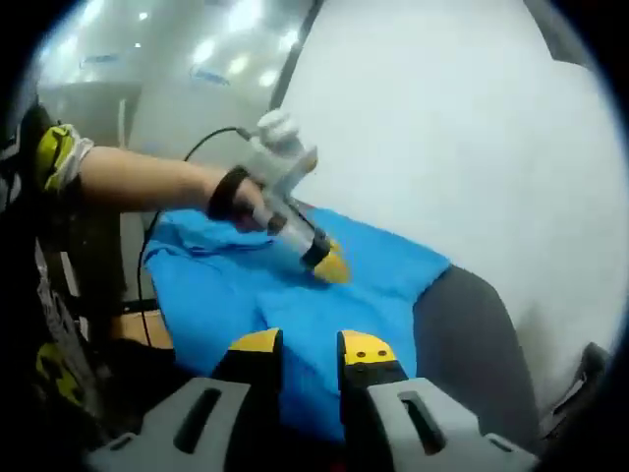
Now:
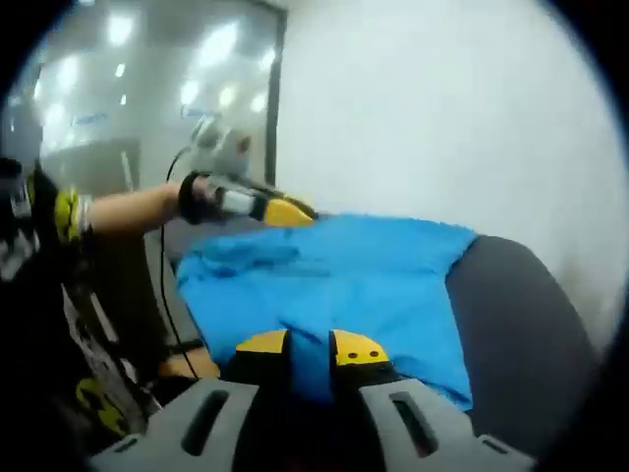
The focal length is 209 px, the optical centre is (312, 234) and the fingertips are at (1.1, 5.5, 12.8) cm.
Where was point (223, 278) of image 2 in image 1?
[196, 258]
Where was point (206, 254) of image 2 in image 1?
[182, 227]
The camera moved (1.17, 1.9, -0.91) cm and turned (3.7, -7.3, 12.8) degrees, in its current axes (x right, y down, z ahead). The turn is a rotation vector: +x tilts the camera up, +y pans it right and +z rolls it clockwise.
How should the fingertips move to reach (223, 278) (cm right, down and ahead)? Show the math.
In image 1: (196, 258)
Lens distortion: too large to triangulate
Depth ≈ 24.6 cm
Right of the camera ≈ -11.4 cm
Down from the camera ≈ 5.6 cm
Offset = (right, down, depth) - fingertips = (-11.4, 5.6, 24.6) - (1.1, 5.5, 12.8) = (-12.5, 0.1, 11.8) cm
If I closed now, would that point be between the fingertips? no
